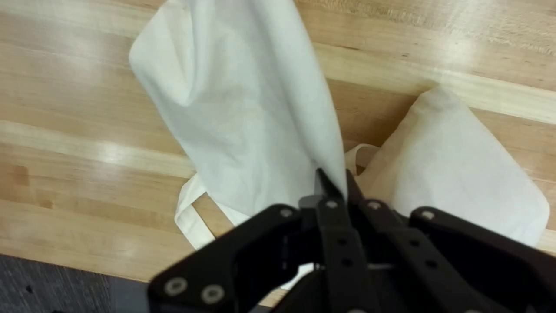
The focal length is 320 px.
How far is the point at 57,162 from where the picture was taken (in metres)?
0.336

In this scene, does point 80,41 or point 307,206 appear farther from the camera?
point 80,41

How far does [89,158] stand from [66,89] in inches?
2.88

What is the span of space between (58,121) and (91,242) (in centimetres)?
15.8

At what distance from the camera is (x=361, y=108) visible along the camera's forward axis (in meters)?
0.283

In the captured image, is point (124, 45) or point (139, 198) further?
point (139, 198)

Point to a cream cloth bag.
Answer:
[243, 113]

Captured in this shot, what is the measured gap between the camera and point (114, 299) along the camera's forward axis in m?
2.037

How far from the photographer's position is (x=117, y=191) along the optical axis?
0.349 meters

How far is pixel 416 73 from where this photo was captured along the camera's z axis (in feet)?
0.874

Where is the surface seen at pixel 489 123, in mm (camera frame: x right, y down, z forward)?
(186, -29, 282)

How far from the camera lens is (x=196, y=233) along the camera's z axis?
14.35 inches

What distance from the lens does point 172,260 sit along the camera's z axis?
39.1cm

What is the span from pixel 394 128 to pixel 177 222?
9.91 inches

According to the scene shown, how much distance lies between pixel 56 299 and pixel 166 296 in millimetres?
2628

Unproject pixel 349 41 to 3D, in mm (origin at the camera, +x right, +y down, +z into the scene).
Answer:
(58, -94, 259)

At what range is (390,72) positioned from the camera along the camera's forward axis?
10.53 inches

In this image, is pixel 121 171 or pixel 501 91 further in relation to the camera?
pixel 121 171
